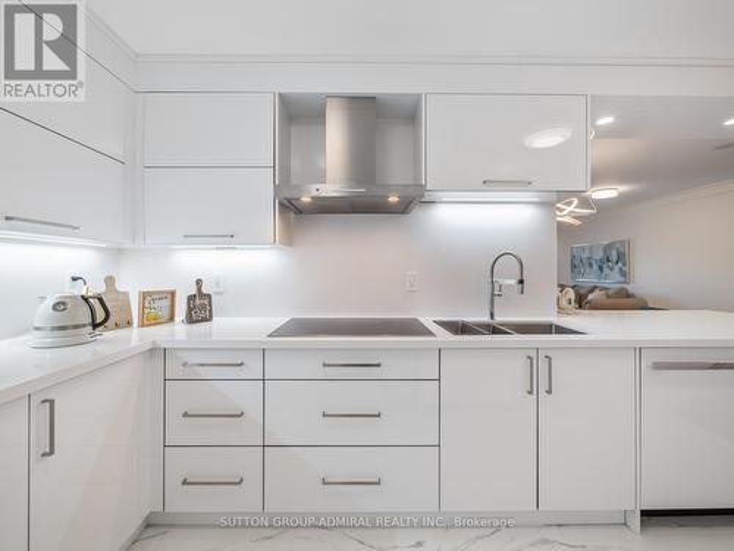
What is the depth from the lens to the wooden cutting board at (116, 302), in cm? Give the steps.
Edges: (112, 275), (118, 329)
Real span across the view ≈ 28.3 cm
Span in the image = sqrt((118 - 112)^2 + (329 - 275)^2) = 54 px
Focal length ≈ 340 px
Distance from the camera = focal length * real span / span in the image = 340 * 28.3 / 54 = 178.2 cm
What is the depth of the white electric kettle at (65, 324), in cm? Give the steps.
Edges: (33, 321), (108, 321)
Real span across the view ≈ 29.0 cm
Span in the image = 108 - 33 = 75 px
Distance from the camera = focal length * real span / span in the image = 340 * 29.0 / 75 = 131.5 cm
